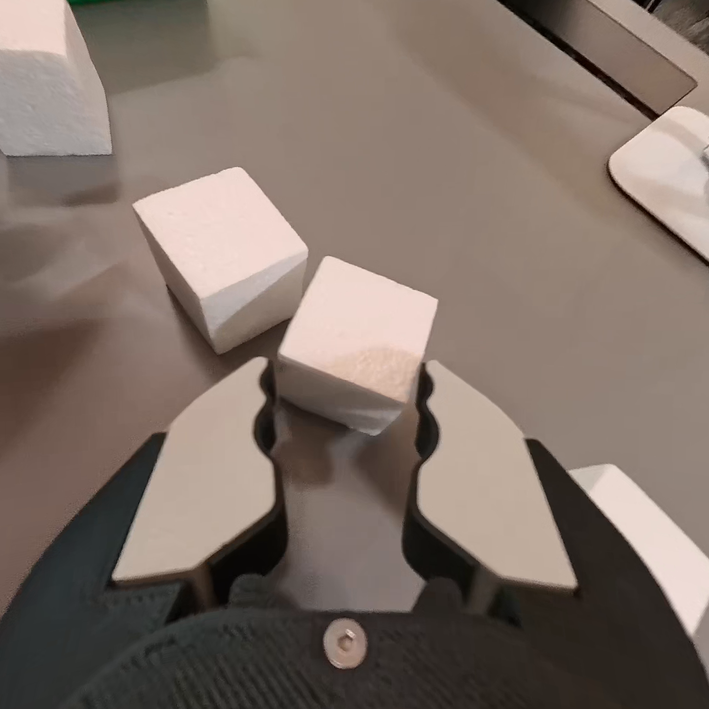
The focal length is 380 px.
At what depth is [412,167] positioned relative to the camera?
0.261 m

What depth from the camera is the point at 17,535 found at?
0.129m

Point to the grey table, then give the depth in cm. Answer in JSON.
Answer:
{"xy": [433, 129], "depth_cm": 28.3}

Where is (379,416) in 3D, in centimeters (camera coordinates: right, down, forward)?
(1.0, 2.6, 14.9)

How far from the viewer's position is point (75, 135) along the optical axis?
0.199 meters

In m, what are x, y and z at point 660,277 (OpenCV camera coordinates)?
(0.209, -0.050, 0.265)

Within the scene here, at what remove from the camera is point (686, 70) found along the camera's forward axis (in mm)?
408

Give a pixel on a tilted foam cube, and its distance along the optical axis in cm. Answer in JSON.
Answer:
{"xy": [355, 347], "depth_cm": 13.8}

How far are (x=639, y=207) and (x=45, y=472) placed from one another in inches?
15.66

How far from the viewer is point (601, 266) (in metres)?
0.258

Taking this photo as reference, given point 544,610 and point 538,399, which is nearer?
point 544,610

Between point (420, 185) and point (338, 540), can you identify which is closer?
point (338, 540)

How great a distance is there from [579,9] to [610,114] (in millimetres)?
163

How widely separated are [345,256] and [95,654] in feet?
0.644

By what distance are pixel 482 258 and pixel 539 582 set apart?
0.208m

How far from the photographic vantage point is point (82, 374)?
0.159 m

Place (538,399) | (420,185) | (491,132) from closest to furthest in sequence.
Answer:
1. (538,399)
2. (420,185)
3. (491,132)

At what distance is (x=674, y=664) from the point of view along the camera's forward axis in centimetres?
5.0

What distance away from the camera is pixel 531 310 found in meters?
0.228

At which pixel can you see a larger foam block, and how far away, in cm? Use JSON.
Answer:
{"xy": [13, 72], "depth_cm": 17.0}
